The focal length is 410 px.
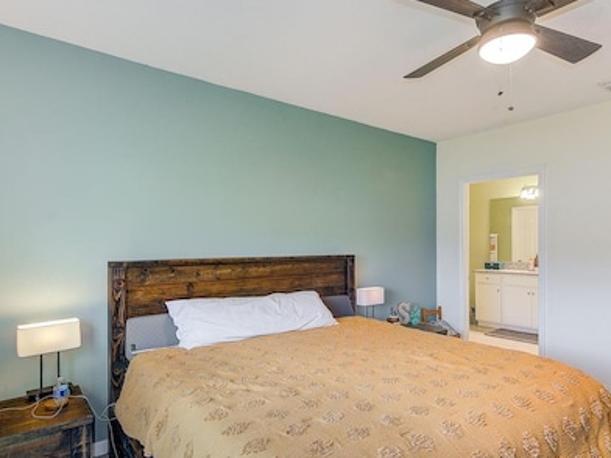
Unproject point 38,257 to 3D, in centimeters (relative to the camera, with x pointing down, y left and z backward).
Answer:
(18, 160, -251)

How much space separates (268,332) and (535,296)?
4279 mm

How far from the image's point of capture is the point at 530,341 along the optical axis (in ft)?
17.1

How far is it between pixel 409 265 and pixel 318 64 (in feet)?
8.41

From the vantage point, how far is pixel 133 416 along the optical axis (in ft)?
7.09

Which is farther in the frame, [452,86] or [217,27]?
[452,86]

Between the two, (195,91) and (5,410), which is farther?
(195,91)

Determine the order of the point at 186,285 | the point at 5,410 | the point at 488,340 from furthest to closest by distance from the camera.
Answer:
the point at 488,340, the point at 186,285, the point at 5,410

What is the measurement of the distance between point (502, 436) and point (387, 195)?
322 centimetres

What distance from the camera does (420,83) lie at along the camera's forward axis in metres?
3.13

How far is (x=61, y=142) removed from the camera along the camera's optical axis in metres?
2.62

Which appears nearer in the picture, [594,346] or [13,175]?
[13,175]

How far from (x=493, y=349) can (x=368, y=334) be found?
0.86 metres

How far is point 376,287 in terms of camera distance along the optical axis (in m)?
4.16

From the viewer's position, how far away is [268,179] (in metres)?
3.54

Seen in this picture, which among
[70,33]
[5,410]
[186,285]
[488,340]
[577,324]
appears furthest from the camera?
[488,340]

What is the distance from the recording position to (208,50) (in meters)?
2.69

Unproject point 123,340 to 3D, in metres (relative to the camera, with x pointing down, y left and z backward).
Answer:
(0.74, 1.19, -2.73)

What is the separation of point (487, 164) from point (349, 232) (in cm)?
174

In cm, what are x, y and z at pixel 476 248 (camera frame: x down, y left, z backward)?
(34, -286, -668)

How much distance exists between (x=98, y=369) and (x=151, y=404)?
933 mm

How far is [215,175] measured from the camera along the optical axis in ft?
10.7

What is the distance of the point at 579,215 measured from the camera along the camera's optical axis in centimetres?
366
